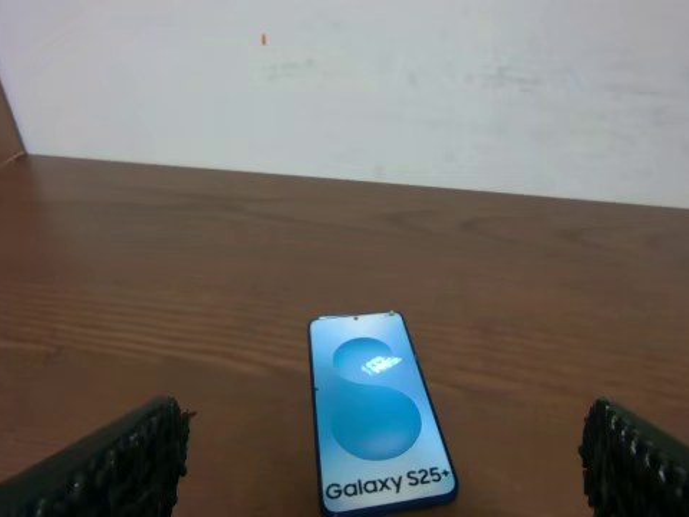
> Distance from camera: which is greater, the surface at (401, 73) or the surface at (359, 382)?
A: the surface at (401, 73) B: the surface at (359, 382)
A
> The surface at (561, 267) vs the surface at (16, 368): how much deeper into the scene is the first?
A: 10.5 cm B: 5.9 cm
A
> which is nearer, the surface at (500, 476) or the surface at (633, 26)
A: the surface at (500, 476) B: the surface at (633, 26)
A
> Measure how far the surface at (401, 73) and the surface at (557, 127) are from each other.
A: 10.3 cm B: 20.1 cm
B
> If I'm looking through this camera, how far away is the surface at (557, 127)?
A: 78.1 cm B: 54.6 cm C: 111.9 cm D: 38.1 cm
B
